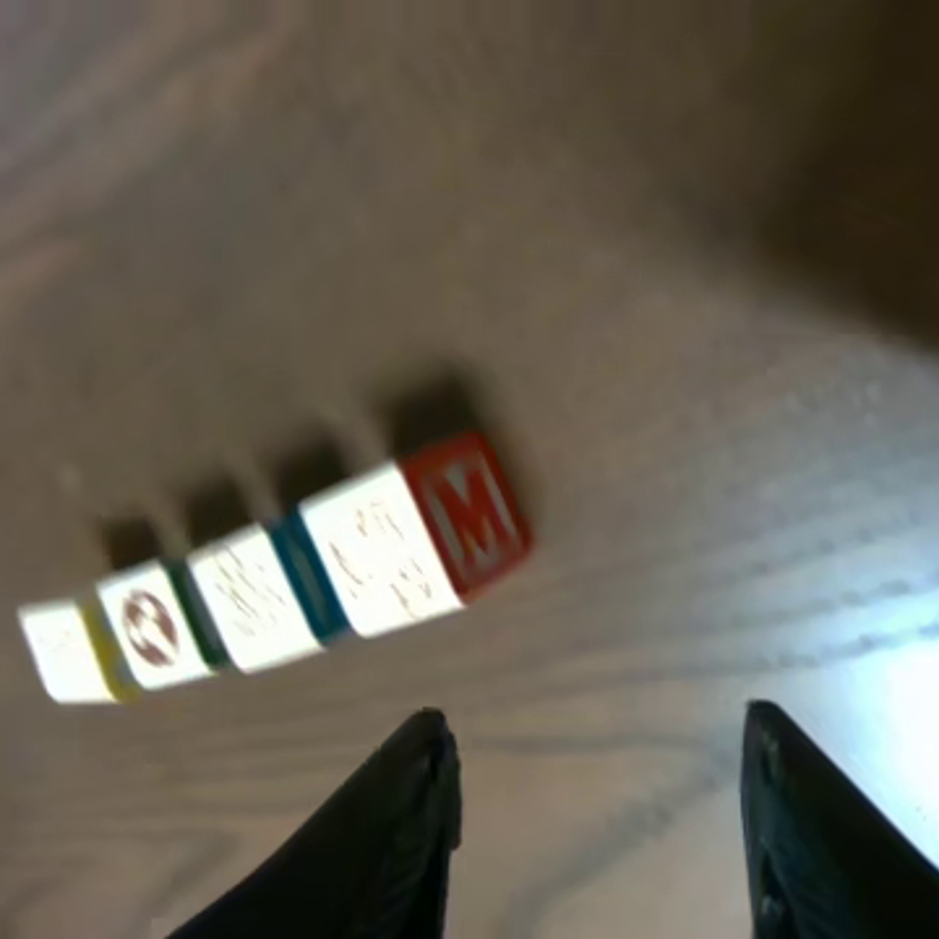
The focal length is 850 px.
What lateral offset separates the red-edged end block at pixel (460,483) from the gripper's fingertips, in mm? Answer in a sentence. Seen from the wrist camera, the red-edged end block at pixel (460,483) is offset from the fingertips by 25 millimeters left.
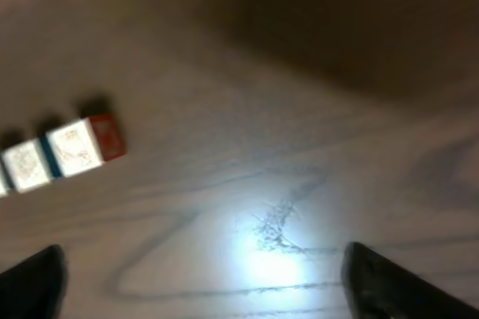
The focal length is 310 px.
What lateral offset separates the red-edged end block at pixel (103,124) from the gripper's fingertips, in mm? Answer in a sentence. Seen from the wrist camera, the red-edged end block at pixel (103,124) is offset from the fingertips by 63 millimeters left.
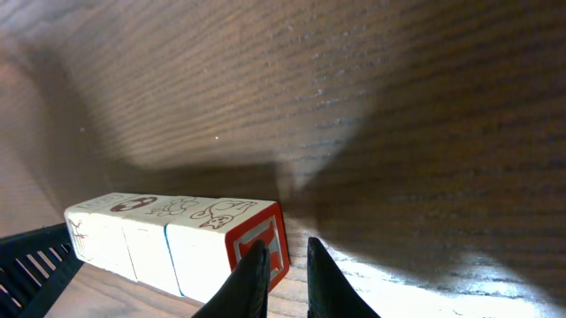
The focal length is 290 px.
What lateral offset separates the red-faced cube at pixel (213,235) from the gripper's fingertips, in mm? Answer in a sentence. Seen from the wrist camera, the red-faced cube at pixel (213,235) is offset from the fingertips by 21 millimeters left.
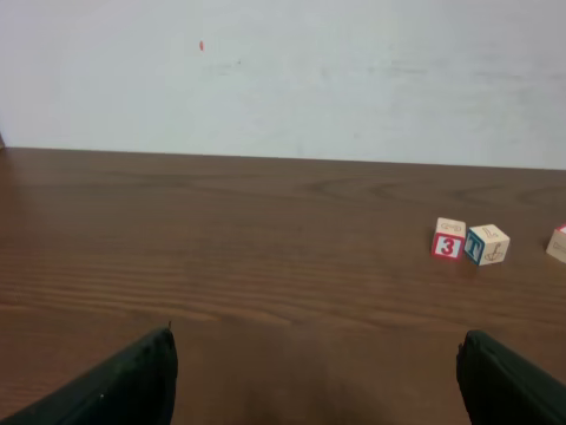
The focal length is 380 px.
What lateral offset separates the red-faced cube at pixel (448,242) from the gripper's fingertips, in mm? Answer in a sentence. Seen from the wrist camera, the red-faced cube at pixel (448,242) is offset from the fingertips by 134 millimeters right.
